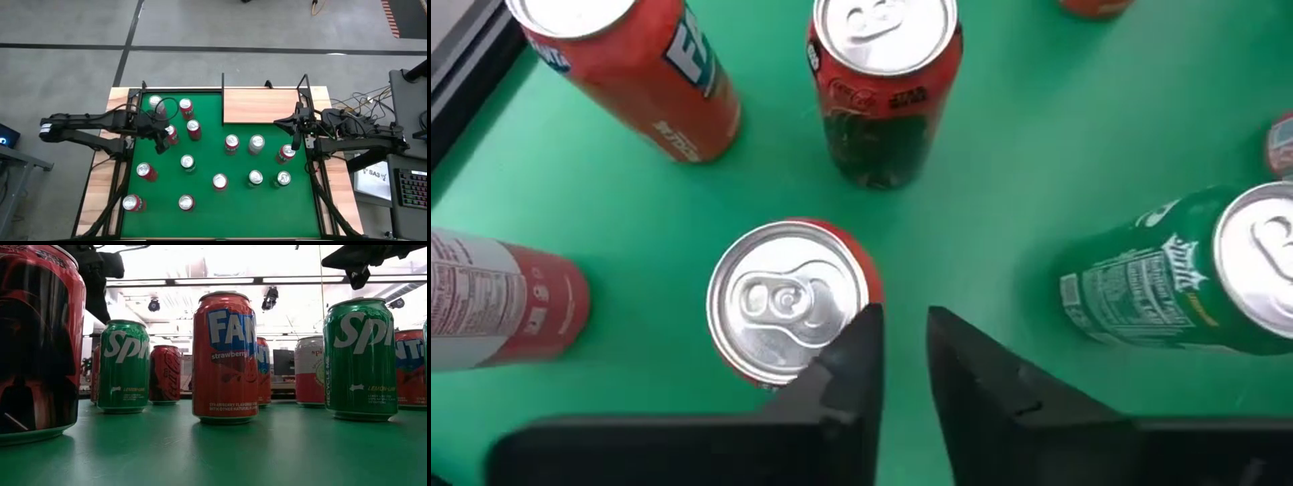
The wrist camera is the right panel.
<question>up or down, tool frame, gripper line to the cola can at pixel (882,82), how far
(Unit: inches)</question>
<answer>up 2.3</answer>
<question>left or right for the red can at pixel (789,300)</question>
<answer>left</answer>
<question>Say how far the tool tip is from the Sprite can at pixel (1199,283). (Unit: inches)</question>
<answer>4.8</answer>
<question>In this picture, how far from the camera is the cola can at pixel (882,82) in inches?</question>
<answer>6.6</answer>
